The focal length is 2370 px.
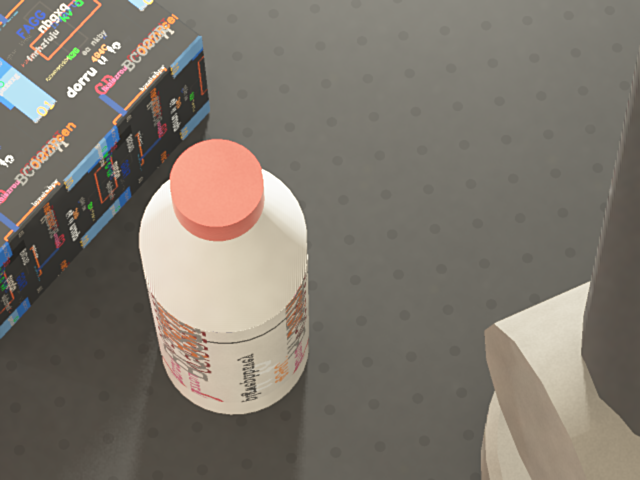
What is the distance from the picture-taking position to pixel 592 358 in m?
0.73

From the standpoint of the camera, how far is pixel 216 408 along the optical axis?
0.89 m

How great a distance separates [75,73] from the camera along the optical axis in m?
0.87

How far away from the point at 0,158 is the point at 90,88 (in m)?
0.04

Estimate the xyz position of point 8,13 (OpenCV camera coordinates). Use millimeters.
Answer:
(-115, -84, 876)

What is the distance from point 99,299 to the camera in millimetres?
908

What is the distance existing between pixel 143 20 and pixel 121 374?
0.13 metres

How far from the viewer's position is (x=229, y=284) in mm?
777

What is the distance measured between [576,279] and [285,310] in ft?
0.49

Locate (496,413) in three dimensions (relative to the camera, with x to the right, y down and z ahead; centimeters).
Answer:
(6.4, 6.3, 85.6)

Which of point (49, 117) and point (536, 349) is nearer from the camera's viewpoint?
point (536, 349)

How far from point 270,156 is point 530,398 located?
7.82 inches

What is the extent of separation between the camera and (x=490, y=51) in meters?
0.94

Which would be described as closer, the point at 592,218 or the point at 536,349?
the point at 536,349

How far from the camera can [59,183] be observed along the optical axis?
0.85 meters

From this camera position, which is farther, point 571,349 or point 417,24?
point 417,24

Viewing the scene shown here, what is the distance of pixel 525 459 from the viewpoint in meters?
0.82

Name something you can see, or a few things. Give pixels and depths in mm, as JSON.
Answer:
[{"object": "bottle", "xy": [227, 279], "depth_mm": 776}]
